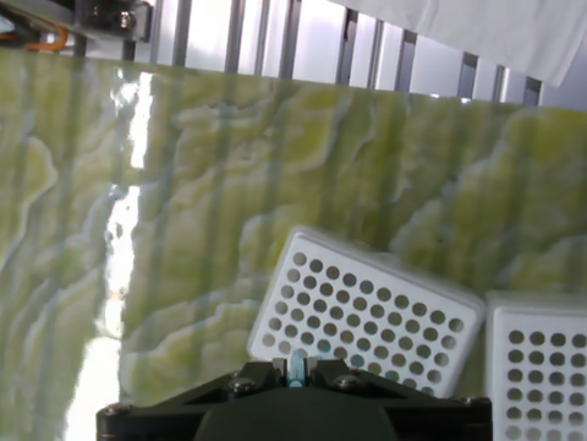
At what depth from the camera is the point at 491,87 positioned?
348 mm

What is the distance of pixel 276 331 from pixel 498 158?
0.176 meters

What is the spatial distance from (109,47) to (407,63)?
0.710ft

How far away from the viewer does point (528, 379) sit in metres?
0.293

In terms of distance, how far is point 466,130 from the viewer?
35.1cm

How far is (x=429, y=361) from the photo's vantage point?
307 mm

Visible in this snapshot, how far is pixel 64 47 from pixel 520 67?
32.3 cm

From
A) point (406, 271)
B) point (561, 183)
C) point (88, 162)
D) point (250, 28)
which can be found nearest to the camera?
point (406, 271)

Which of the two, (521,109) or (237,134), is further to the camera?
(237,134)

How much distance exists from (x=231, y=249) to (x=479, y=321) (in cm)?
17.5

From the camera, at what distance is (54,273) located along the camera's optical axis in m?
0.426

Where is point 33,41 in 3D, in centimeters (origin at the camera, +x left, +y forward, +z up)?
(19.5, 42.0, 13.5)

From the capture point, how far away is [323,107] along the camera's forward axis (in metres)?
0.372

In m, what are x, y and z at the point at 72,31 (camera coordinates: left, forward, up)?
(0.153, 0.387, 0.131)

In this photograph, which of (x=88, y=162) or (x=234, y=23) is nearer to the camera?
(x=234, y=23)

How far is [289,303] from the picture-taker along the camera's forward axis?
32.6cm

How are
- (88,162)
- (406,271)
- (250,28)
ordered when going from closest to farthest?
(406,271) → (250,28) → (88,162)

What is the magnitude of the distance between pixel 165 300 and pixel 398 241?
0.174 m

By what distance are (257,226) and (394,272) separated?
0.114 m

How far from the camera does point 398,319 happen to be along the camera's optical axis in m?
0.314

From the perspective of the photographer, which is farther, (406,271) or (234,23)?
(234,23)

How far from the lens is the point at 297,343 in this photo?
1.067ft

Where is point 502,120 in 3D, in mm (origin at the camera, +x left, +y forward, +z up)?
(-131, 346, 63)
